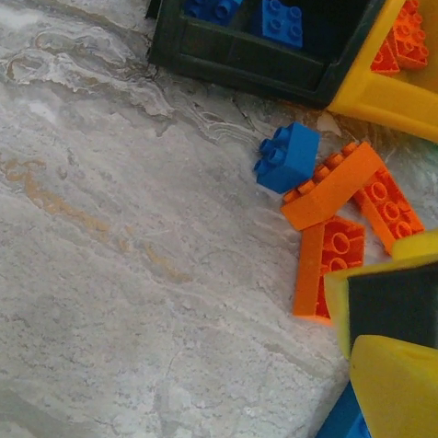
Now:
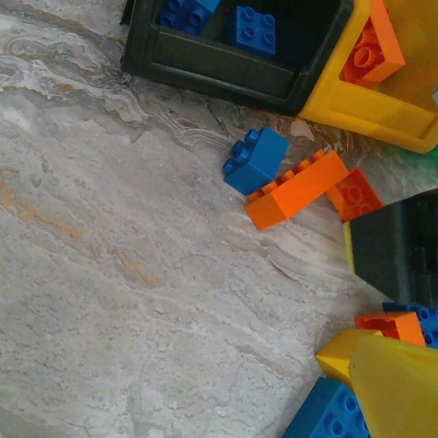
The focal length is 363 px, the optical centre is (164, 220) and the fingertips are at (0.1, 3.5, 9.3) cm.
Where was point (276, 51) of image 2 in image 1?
[303, 44]
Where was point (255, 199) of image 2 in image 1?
[291, 199]
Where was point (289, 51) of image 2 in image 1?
[316, 44]
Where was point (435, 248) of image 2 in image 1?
out of view
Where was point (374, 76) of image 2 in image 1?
[407, 69]
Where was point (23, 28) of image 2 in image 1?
[49, 21]
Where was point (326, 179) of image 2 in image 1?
[358, 174]
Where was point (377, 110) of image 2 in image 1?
[409, 103]
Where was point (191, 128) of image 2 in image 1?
[217, 122]
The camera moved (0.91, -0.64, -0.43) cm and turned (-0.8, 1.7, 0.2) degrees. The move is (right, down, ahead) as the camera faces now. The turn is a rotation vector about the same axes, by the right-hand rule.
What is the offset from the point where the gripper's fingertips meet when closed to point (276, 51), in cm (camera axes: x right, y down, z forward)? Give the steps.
Match in image 1: (303, 44)
Lens distortion: small
Without the rotation = (303, 44) rotated by (0.8, -1.7, -0.2) degrees = (291, 39)
Parallax in x = 291 − 276 = 15 px
Pixels from centre = 291 − 164 = 127 px
Depth = (focal length × move right − pixels from centre × move ahead) / parallax = (363 × 0.91 − 127 × (-0.43)) / 15 = (330.33 − (-54.61)) / 15 = 384.94 / 15 = 25.7 cm
Right of the camera ≈ 8.0 cm
Down from the camera ≈ -12.1 cm
From the fingertips = (right, down, depth) − fingertips = (8.0, -12.1, 25.7) − (0.1, 3.5, 9.3) = (7.9, -15.6, 16.4) cm
Between the fingers? no
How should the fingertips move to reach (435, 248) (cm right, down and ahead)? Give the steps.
Match in image 1: out of view, so can't triangulate
Depth ≈ 18.2 cm
Right of the camera ≈ 13.8 cm
Down from the camera ≈ 1.4 cm
From the fingertips = (right, down, depth) − fingertips = (13.8, 1.4, 18.2) − (0.1, 3.5, 9.3) = (13.7, -2.1, 8.9) cm
Between the fingers? no
